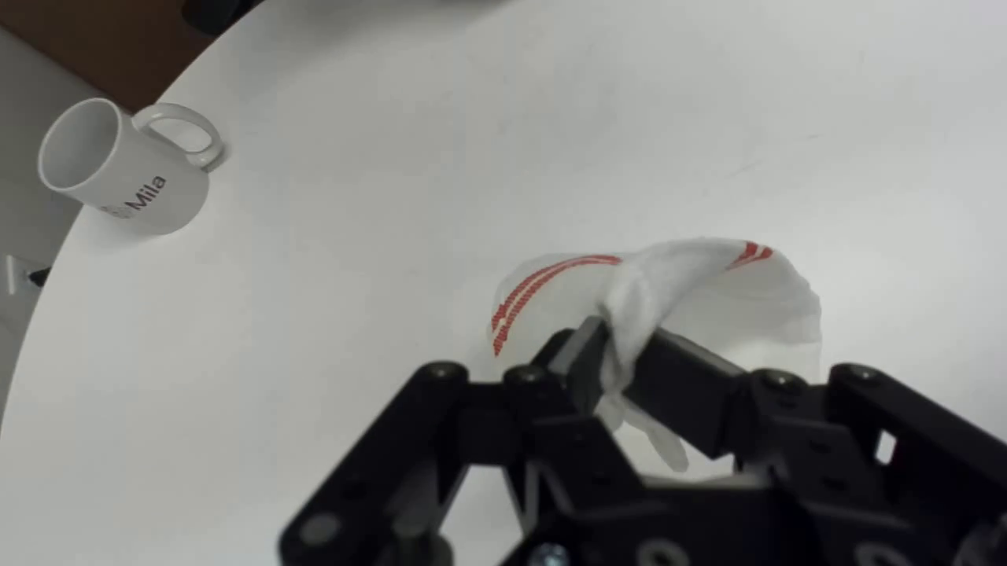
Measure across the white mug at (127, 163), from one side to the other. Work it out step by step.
True span ~ 10.1 cm
Edges: (102, 212), (159, 103)
Apparent span = sqrt((159 - 102)**2 + (212 - 103)**2) = 123 px
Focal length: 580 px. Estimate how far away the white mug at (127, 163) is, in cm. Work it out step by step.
Depth = focal length * true span / apparent span = 580 * 10.1 / 123 = 47.6 cm
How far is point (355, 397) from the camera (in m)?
0.44
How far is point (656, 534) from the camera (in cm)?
7.5
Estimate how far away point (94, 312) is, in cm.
54.3
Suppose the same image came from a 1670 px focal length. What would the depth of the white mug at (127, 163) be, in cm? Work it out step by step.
Depth = focal length * true span / apparent span = 1670 * 10.1 / 123 = 137.1 cm
